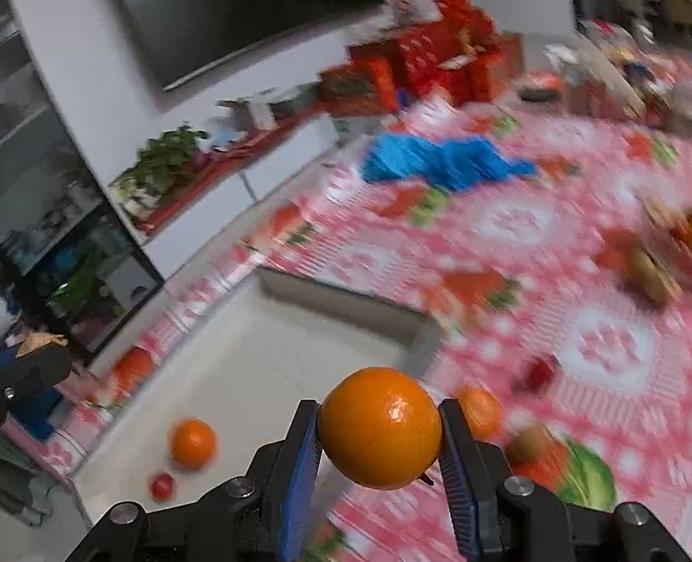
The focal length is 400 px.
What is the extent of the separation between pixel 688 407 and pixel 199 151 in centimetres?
190.8

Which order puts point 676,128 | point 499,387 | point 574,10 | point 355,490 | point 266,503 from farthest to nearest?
point 574,10
point 676,128
point 499,387
point 355,490
point 266,503

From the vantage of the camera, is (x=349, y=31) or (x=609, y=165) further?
(x=349, y=31)

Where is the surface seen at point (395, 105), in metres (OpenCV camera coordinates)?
(0.235, -0.888, 1.853)

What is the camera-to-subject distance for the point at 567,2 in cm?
297.1

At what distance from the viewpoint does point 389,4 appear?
6.596 feet

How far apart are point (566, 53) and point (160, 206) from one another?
1649 mm

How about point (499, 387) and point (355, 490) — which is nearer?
point (355, 490)

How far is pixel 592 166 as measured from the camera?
0.419m

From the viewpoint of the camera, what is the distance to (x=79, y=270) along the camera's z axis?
130.4cm

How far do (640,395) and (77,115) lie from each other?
1929mm

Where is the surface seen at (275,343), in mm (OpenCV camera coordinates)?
(-64, 56, 355)

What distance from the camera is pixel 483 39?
91.72 inches

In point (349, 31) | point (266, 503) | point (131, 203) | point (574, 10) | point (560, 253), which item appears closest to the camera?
point (266, 503)

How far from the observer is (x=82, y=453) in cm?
31.8

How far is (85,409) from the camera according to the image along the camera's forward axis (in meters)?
0.330

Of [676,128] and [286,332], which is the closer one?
[286,332]

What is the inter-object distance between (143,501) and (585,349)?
14.78 inches

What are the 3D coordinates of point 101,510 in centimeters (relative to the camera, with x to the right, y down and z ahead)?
(-22.5, 19.7, 26.1)

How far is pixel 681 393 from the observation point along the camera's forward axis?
193mm

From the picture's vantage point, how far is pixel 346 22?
2236mm

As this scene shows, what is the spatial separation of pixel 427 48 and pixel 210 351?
216.4cm

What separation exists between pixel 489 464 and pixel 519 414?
0.182 m
